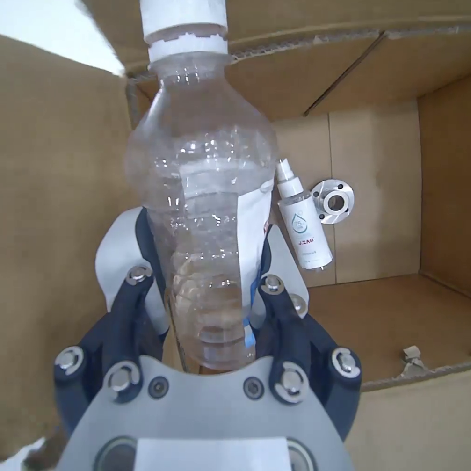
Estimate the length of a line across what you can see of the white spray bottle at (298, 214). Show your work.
Real size ≈ 3.6 cm
Opposite edges: (284, 220), (316, 209)
Size in the image = √((316 - 284)² + (220 - 209)²) = 34 px
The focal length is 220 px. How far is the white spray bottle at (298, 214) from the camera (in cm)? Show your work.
Depth = focal length × real size / size in the image = 220 × 3.6 / 34 = 23.3 cm
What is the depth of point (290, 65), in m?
0.165
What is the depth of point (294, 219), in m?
0.251
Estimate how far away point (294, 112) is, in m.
0.258
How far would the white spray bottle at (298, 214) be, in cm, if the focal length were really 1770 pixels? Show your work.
Depth = focal length × real size / size in the image = 1770 × 3.6 / 34 = 187.4 cm
